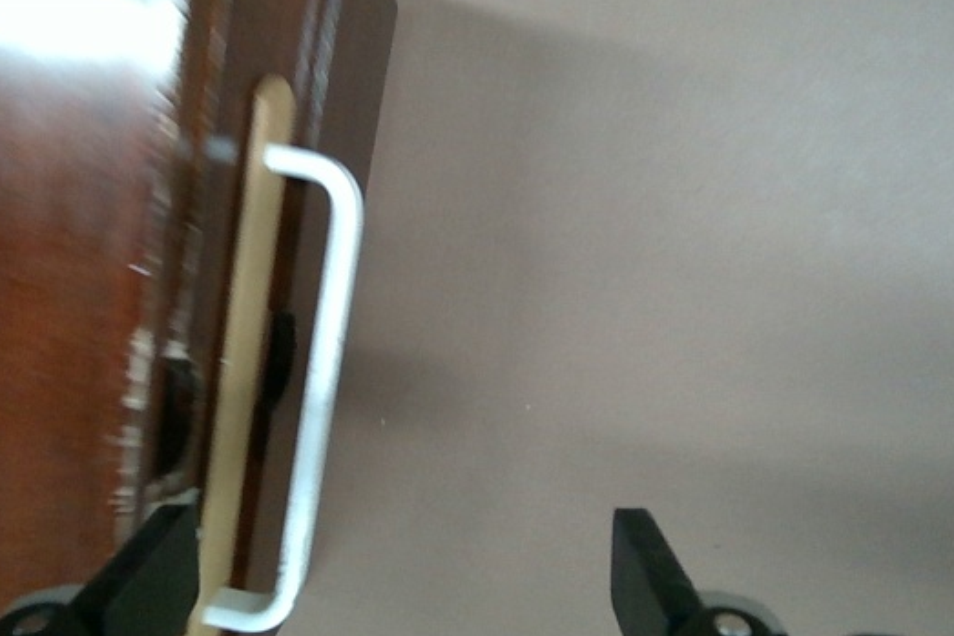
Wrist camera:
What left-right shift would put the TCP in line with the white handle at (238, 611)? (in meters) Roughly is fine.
About 0.06 m left.
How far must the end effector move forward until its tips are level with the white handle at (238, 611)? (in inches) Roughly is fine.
3 in along the approach axis.
